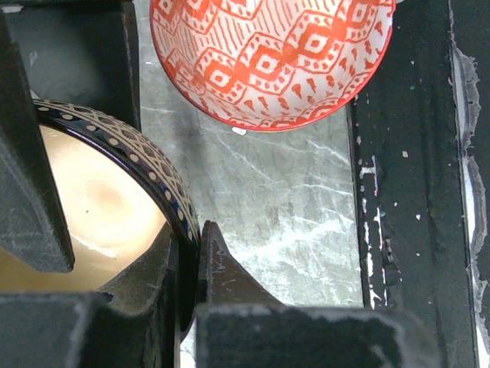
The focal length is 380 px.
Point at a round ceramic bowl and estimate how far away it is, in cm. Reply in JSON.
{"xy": [270, 37], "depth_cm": 22.6}
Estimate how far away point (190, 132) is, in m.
0.274
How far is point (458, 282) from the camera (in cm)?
23.5
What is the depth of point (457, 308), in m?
0.236
